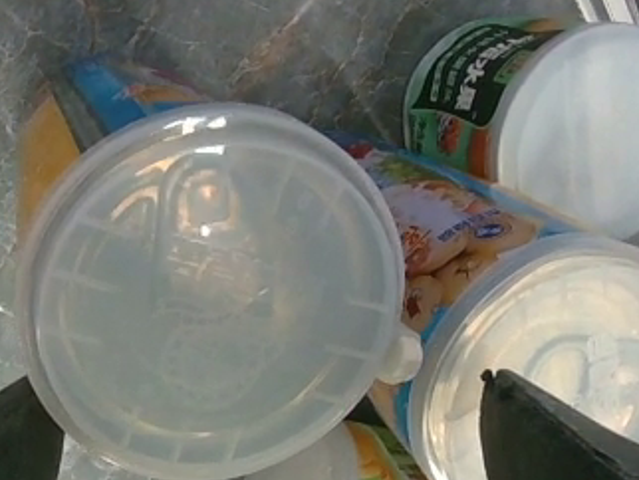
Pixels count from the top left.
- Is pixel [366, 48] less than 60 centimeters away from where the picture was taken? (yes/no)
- Yes.
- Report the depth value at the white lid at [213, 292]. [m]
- 0.128 meters.
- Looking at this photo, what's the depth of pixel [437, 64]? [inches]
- 10.5 inches.
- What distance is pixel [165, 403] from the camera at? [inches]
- 5.1 inches.
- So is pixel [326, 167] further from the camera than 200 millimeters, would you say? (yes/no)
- No.
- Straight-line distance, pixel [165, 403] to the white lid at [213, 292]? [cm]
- 2.1 centimeters.
